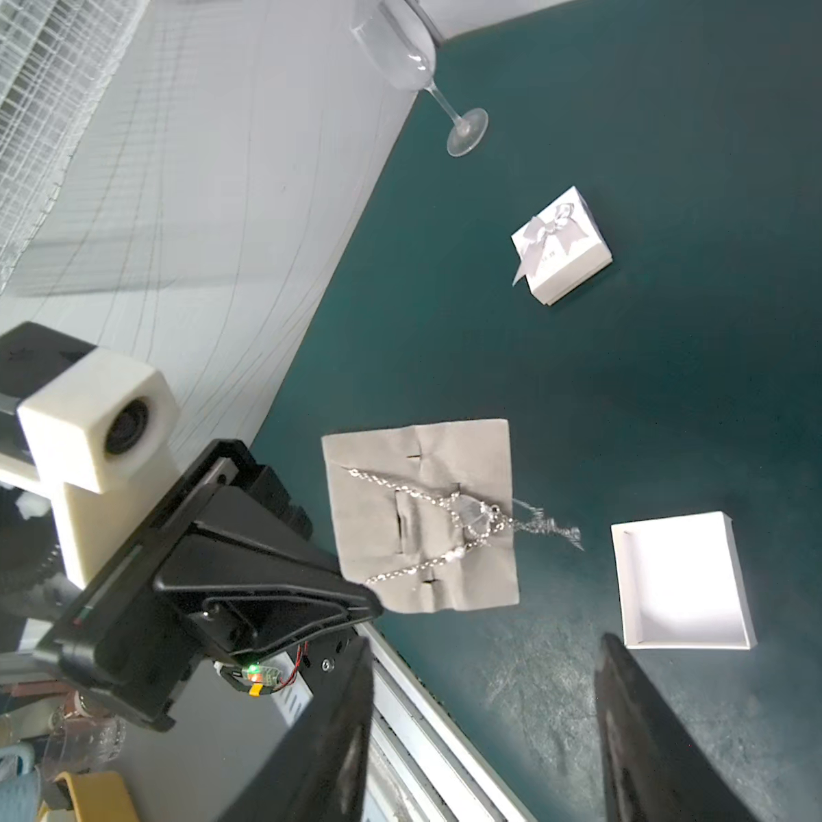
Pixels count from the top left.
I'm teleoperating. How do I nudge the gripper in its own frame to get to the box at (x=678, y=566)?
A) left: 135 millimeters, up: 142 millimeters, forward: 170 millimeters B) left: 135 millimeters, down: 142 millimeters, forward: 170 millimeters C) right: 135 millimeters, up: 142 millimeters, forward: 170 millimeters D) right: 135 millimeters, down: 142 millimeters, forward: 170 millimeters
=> D) right: 135 millimeters, down: 142 millimeters, forward: 170 millimeters
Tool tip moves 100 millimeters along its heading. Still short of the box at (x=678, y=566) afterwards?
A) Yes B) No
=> A) Yes
